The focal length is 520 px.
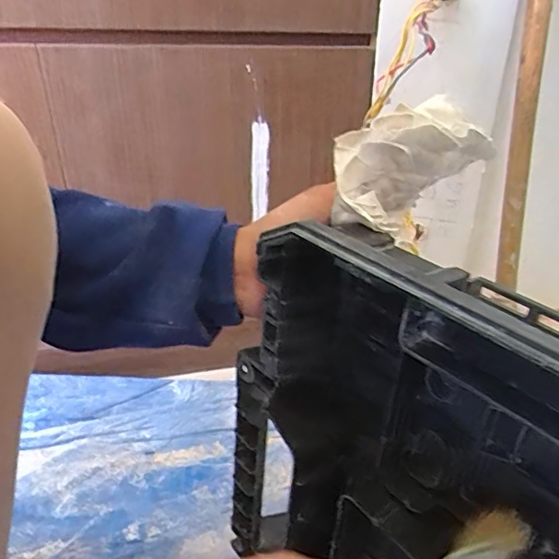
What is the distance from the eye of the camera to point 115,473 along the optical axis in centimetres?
64.4

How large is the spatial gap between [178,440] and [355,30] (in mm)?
577

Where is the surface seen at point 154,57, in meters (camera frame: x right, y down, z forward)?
(-0.143, -0.256, 0.606)

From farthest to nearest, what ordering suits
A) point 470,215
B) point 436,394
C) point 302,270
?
1. point 470,215
2. point 302,270
3. point 436,394

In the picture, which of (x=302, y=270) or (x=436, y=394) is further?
(x=302, y=270)

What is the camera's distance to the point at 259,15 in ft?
1.952

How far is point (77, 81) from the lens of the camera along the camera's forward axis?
0.606 meters

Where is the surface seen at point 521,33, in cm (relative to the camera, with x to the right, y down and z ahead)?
(32.7, -33.2, 67.8)

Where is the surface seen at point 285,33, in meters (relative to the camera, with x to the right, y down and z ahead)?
(0.007, -0.293, 0.617)

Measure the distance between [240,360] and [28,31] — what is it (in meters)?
0.456

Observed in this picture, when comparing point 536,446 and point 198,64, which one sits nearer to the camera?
point 536,446

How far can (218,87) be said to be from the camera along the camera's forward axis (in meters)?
0.636

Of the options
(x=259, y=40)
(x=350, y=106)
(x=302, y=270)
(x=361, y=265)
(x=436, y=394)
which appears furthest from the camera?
(x=350, y=106)

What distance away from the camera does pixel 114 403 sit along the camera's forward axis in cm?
73.2

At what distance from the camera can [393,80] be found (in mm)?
600

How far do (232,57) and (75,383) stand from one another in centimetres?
47.9

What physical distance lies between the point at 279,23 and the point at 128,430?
1.788 ft

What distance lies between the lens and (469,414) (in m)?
0.279

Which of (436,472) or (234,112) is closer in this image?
(436,472)

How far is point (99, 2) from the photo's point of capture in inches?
22.47

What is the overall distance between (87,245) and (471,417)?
260 mm

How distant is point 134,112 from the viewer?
2.072ft

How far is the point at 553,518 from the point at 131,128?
22.90 inches
